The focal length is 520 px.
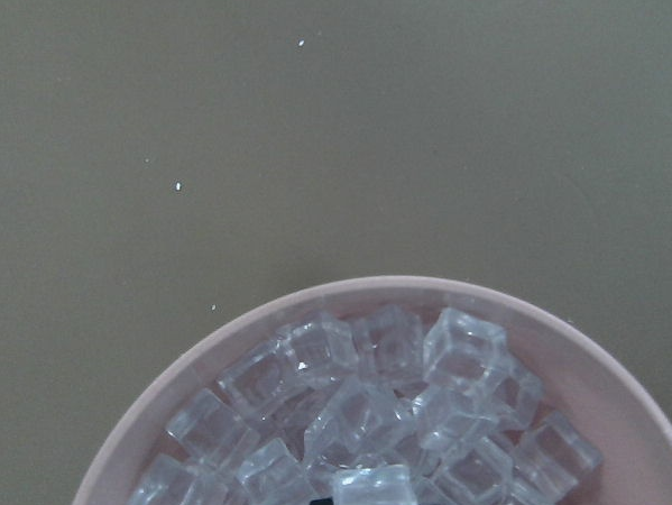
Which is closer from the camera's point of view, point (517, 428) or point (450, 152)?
point (517, 428)

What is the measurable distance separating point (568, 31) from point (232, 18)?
17.3 cm

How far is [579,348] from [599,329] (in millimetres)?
103

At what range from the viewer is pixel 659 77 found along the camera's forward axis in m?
0.270

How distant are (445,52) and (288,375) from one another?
7.13 inches

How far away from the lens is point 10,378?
0.240 m

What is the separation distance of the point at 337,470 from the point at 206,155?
15.6cm

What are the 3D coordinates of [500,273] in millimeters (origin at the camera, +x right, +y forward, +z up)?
(82, 260, -10)

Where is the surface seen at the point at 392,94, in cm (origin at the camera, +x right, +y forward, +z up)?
(2.8, 26.2, 7.9)

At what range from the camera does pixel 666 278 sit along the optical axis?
260mm

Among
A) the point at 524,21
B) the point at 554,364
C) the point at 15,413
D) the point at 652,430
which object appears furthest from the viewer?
the point at 524,21

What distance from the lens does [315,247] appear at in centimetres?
25.3

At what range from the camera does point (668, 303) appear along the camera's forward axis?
0.849ft

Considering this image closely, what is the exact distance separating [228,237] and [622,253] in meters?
0.195

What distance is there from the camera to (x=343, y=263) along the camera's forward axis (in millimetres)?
254

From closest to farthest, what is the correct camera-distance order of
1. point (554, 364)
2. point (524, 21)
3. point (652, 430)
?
point (652, 430) → point (554, 364) → point (524, 21)

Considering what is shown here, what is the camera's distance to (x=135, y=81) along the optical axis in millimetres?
257

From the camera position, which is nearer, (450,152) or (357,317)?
(357,317)

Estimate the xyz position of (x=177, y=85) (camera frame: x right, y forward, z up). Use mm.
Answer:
(-78, 258, 82)

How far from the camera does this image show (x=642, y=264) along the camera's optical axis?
26.0 centimetres

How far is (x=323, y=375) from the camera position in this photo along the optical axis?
0.190 m

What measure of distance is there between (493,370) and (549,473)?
50mm

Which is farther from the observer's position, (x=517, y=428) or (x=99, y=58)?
(x=99, y=58)
